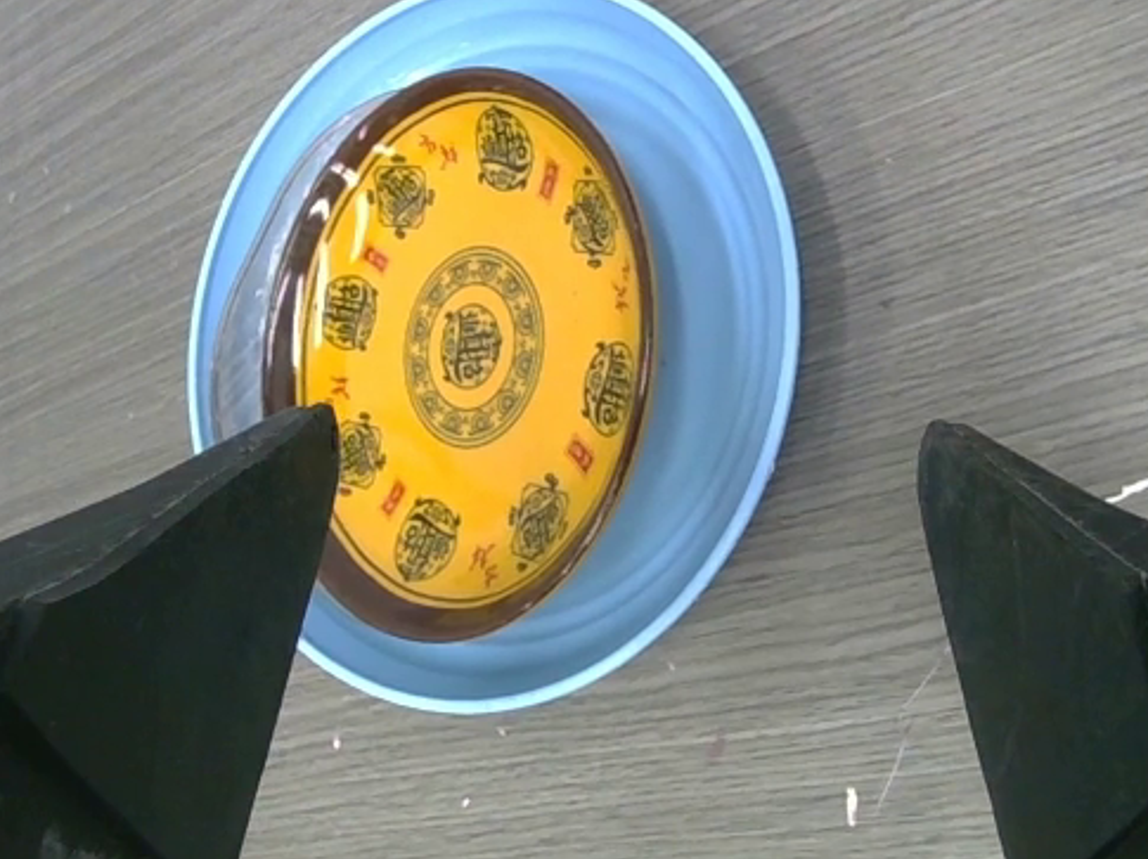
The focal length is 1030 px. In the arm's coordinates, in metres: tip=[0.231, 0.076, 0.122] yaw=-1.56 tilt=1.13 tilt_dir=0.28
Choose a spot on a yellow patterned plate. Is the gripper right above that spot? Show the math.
Yellow patterned plate: pixel (462, 318)
Where the gripper would land: (853, 470)
Gap right in the image ≈ -0.103 m
Gap up in the image ≈ 0.042 m
Image right, in the arm's axes = (cos(yaw), sin(yaw)) = (cos(-1.56), sin(-1.56)) = (0.011, -1.000)
Image up, in the arm's axes = (-sin(yaw), cos(yaw)) = (1.000, 0.011)
Move = gap right * image right + gap up * image up = -0.103 * (0.011, -1.000) + 0.042 * (1.000, 0.011) = (0.041, 0.103) m
Target = tip + move = (0.231, 0.076) + (0.041, 0.103) = (0.272, 0.179) m
Distance to move = sqrt(0.041^2 + 0.103^2) = 0.111 m
Lined up (within 0.02 m)? 0.111 >= 0.02, so no
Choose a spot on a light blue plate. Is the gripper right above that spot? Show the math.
Light blue plate: pixel (555, 27)
Where the gripper would land: (853, 470)
Gap right in the image ≈ -0.071 m
Gap up in the image ≈ 0.120 m
Image right, in the arm's axes = (cos(yaw), sin(yaw)) = (cos(-1.56), sin(-1.56)) = (0.011, -1.000)
Image up, in the arm's axes = (-sin(yaw), cos(yaw)) = (1.000, 0.011)
Move = gap right * image right + gap up * image up = -0.071 * (0.011, -1.000) + 0.120 * (1.000, 0.011) = (0.119, 0.072) m
Target = tip + move = (0.231, 0.076) + (0.119, 0.072) = (0.350, 0.148) m
Distance to move = sqrt(0.119^2 + 0.072^2) = 0.139 m
Lined up (within 0.02 m)? 0.139 >= 0.02, so no
